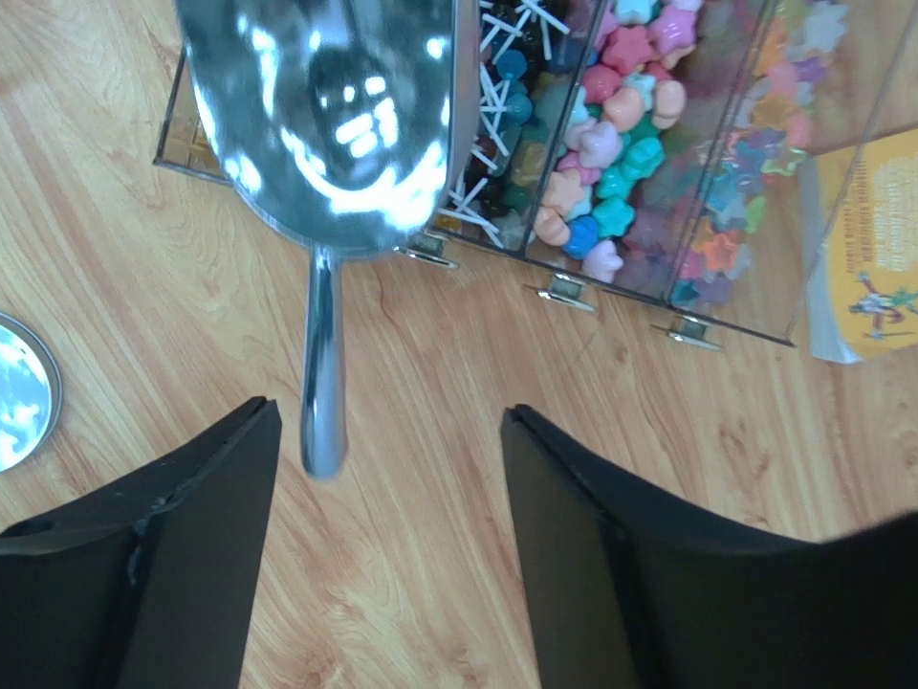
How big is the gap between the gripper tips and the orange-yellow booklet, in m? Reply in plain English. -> 0.408 metres from the fingertips.
